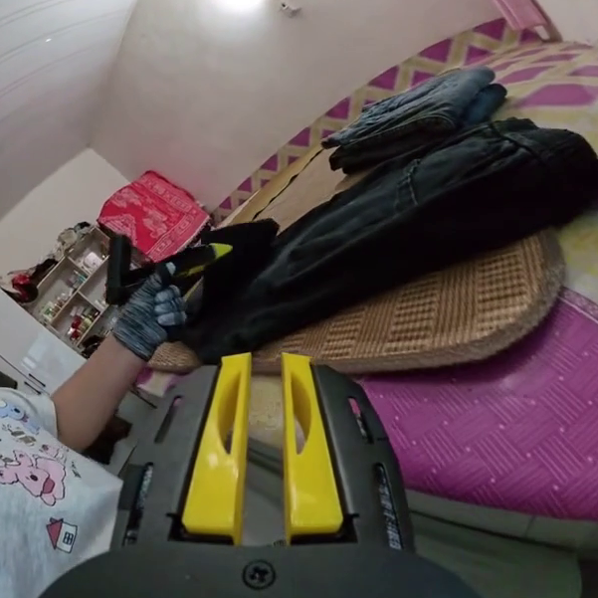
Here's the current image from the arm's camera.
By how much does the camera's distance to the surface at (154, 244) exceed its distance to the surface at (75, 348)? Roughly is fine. 0.6 m.
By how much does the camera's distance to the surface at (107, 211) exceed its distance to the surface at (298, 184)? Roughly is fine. 1.5 m.
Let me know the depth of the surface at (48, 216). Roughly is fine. 2.4 m.
